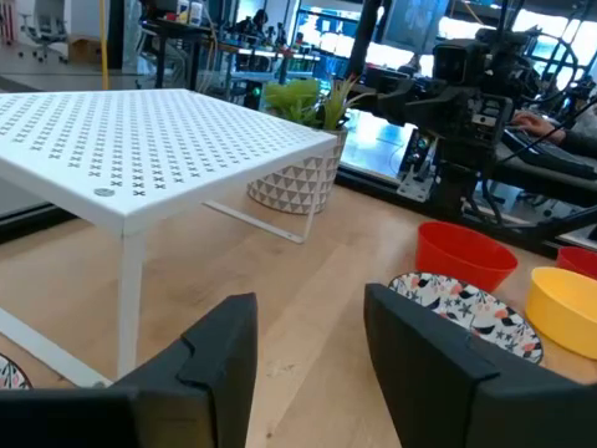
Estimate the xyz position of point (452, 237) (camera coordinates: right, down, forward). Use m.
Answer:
(0.204, 0.018, 0.553)

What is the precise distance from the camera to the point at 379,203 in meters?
0.71

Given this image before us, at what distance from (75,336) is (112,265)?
9.8cm

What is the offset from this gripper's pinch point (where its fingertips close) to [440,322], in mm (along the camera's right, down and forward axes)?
(26, -1, -28)

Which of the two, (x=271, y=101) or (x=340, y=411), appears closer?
(x=340, y=411)

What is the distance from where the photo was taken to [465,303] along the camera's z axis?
376 mm

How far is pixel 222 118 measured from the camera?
1.353 ft

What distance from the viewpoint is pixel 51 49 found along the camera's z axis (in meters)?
3.79

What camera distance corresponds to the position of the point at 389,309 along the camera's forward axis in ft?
0.29

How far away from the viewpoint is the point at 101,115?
0.32m

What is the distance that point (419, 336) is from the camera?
0.07m

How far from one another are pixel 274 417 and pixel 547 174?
1.00m

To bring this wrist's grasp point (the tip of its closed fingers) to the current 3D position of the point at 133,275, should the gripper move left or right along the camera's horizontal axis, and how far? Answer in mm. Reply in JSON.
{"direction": "left", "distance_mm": 90}

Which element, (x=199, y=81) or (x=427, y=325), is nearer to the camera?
(x=427, y=325)

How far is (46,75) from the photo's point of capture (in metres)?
3.45

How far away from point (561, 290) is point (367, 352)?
0.29 m

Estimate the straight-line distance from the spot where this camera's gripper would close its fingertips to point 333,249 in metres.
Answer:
0.40

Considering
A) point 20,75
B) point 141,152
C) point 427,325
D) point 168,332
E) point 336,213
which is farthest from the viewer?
point 20,75

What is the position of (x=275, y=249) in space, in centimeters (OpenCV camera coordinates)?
(-2.8, 3.0, 47.5)

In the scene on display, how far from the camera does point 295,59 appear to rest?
3.54 m

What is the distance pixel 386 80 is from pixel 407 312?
1.757 feet

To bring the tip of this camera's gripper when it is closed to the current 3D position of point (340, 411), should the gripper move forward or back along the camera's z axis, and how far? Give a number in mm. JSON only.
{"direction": "forward", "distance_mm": 171}

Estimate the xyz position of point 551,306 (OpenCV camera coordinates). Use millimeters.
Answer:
(253, 83, 420)

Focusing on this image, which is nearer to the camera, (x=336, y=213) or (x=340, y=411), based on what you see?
(x=340, y=411)

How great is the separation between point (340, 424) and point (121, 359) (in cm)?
14.9

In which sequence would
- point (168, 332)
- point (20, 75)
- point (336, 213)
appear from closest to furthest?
point (168, 332) → point (336, 213) → point (20, 75)
